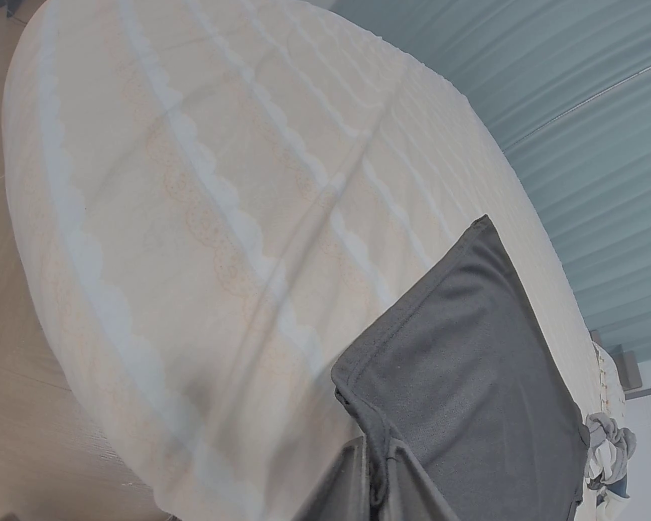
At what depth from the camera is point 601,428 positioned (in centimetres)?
35.6

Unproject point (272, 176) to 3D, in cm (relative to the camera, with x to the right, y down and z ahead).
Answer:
(-3.5, -5.5, 17.2)

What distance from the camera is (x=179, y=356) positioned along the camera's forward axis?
0.102 meters

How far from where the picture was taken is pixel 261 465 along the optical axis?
0.096 m

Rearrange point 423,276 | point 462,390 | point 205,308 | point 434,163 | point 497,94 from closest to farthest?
point 205,308 → point 462,390 → point 423,276 → point 434,163 → point 497,94

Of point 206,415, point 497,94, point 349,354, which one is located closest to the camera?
point 206,415

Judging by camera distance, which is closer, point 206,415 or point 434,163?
point 206,415

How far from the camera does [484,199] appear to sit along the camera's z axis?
43.6cm

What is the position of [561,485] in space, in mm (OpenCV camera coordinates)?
(350, 332, 196)

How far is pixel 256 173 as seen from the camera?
16.6 centimetres

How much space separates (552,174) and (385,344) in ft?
5.420

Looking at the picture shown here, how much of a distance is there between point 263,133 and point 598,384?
57.19 inches

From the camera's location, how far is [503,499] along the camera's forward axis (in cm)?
13.8

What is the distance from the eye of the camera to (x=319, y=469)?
10.5cm

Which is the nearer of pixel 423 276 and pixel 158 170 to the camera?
pixel 158 170

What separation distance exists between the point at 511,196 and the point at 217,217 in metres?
0.812

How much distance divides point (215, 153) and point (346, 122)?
0.497 feet

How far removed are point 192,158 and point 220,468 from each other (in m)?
0.159

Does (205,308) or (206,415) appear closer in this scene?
(206,415)

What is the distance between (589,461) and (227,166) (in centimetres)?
88.4

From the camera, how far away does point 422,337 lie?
17.5 cm

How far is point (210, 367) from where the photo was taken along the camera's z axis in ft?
0.348

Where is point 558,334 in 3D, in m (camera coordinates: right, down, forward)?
(0.549, 0.157, 0.449)
